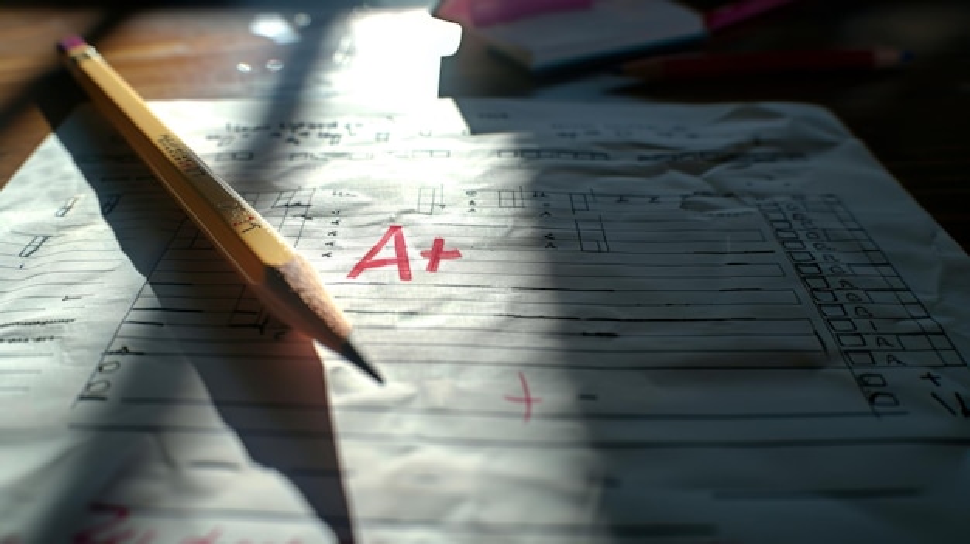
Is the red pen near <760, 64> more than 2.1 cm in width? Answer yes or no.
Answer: no
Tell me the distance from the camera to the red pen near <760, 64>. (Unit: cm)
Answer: The depth is 46.0 cm.
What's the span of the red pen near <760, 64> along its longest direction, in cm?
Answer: About 12.8 cm, I think.
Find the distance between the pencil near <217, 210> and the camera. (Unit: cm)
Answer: Roughly 29.7 cm from the viewpoint.
